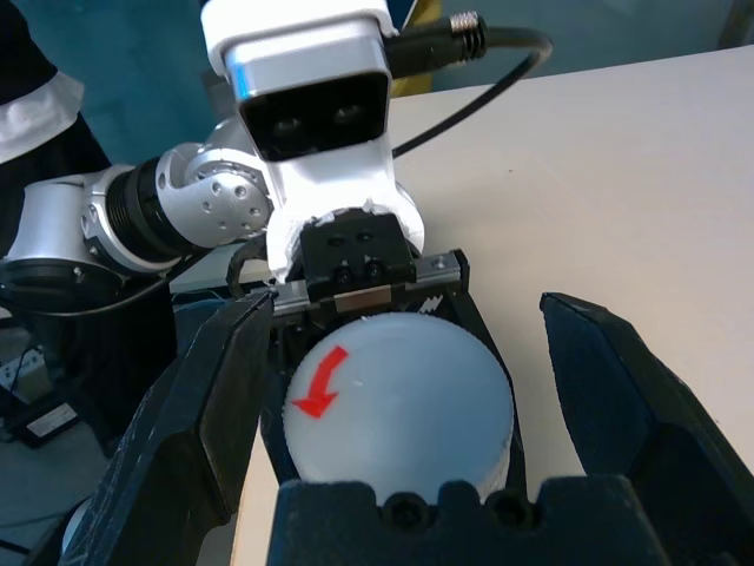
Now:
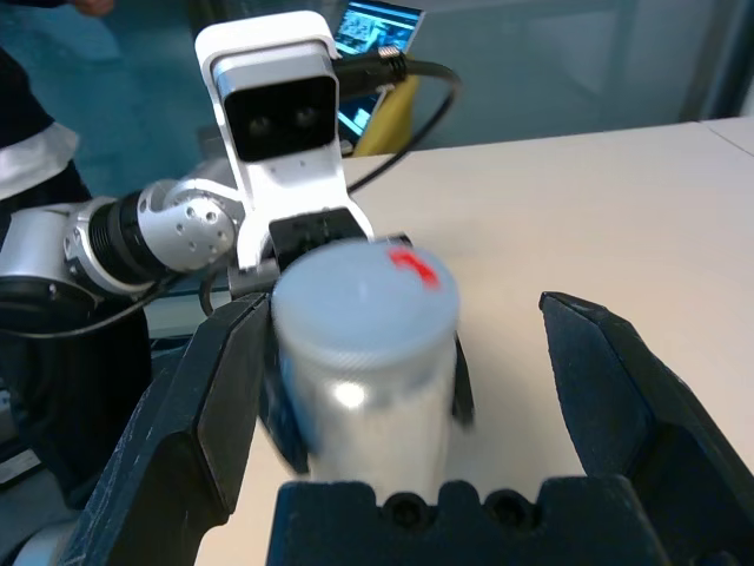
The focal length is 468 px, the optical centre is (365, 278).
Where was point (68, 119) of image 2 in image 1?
[71, 66]
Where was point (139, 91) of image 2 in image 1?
[139, 32]
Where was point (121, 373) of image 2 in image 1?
[148, 328]
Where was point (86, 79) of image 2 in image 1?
[82, 20]
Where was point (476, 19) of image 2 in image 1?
out of view
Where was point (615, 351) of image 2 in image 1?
on the gripper
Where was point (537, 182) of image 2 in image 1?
[579, 124]
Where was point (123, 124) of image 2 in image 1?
[125, 69]
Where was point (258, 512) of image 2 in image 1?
hidden
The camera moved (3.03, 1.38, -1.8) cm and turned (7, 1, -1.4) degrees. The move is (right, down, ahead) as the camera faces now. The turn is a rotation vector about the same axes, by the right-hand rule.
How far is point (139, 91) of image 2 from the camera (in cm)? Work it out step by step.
Same point in image 1: (139, 32)
Lens distortion: small
Without the rotation = (139, 32) rotated by (-7, -1, 1.4) degrees = (147, 94)
Disparity in x = 147 - 139 = 8 px, too small to triangulate
Depth ~ 129.7 cm
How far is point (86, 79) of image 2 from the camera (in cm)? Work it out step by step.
Same point in image 1: (82, 20)
Lens distortion: small
Without the rotation = (82, 20) rotated by (-7, -1, 1.4) degrees = (93, 82)
Disparity in x = 93 - 86 = 7 px, too small to triangulate
Depth ~ 127.5 cm
